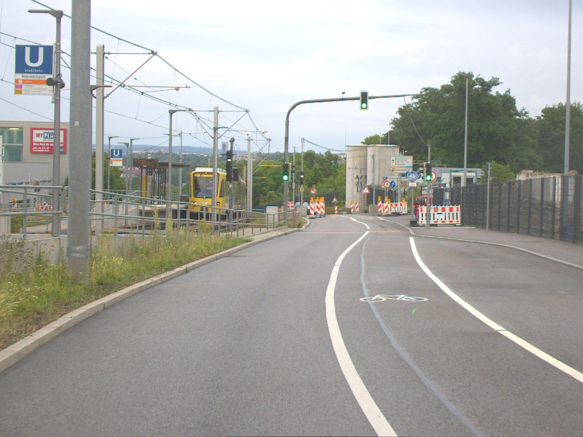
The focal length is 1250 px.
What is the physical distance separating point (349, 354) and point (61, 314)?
4.50 metres

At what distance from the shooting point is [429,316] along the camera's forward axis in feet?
51.1

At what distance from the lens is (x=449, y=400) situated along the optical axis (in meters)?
9.28

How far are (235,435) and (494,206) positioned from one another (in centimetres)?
5829

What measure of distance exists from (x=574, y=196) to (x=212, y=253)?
14675mm

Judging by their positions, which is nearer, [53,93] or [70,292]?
[70,292]

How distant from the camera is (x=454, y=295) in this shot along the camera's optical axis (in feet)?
62.2

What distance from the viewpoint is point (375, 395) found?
374 inches

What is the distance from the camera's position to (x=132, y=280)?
20618 millimetres

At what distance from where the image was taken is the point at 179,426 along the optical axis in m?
8.33

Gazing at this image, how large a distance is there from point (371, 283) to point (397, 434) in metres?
13.5

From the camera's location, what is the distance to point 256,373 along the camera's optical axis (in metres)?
10.8

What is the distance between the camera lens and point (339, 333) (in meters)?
13.7

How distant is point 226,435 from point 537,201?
132 ft

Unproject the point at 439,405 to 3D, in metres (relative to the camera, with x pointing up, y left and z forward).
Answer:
(-1.35, -1.07, 9.04)

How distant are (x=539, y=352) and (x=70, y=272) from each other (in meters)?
8.69

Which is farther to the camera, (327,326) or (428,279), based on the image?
(428,279)

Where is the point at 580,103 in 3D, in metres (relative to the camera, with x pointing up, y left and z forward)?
(3.74, -9.46, 40.64)

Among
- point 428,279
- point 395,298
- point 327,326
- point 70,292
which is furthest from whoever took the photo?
point 428,279

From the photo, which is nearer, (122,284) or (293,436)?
(293,436)

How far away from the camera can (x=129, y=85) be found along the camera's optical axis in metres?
47.8

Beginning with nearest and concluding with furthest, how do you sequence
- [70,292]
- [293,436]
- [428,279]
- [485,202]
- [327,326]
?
[293,436], [327,326], [70,292], [428,279], [485,202]

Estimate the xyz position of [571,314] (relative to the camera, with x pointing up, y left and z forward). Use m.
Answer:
(-1.22, -3.62, 16.05)
